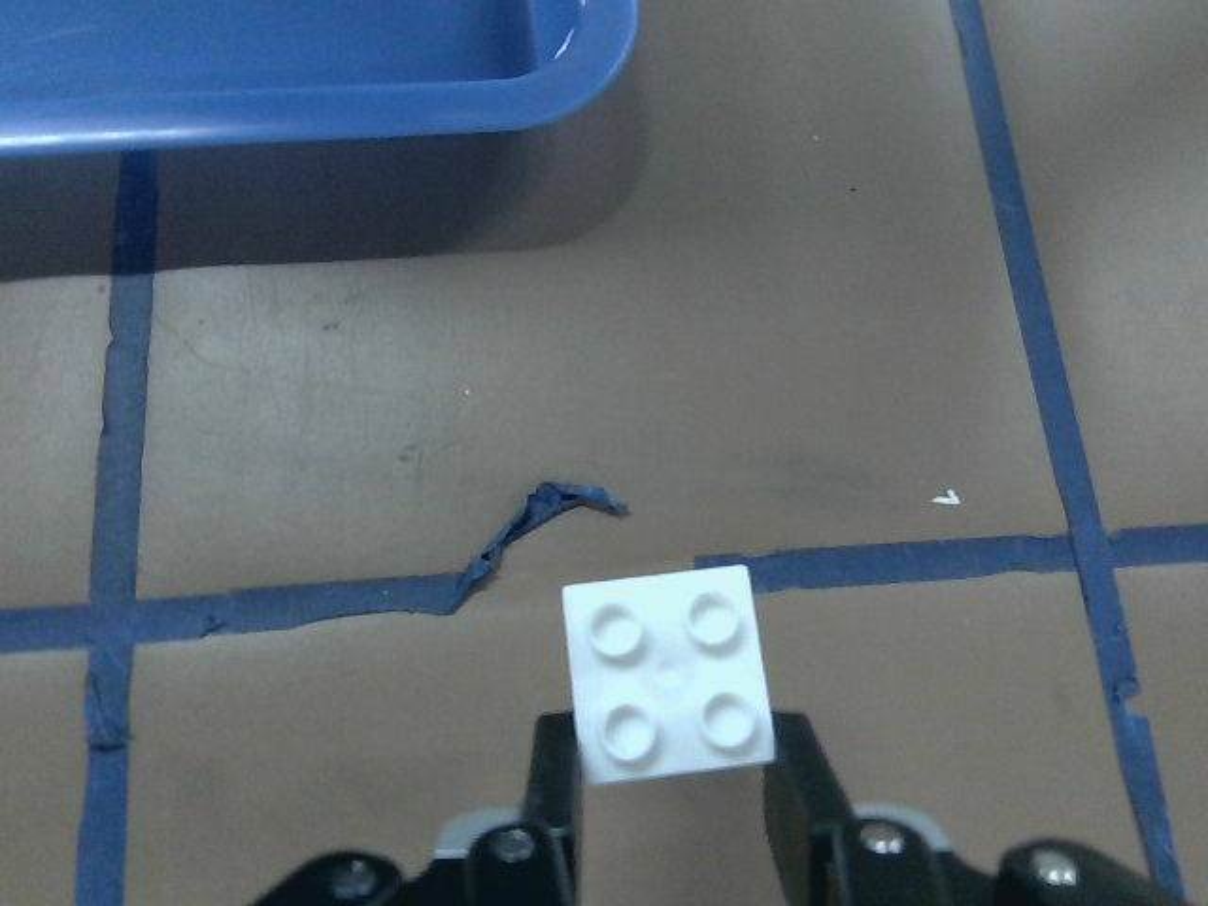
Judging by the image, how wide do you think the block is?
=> 0.031 m
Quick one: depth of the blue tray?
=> 0.235 m
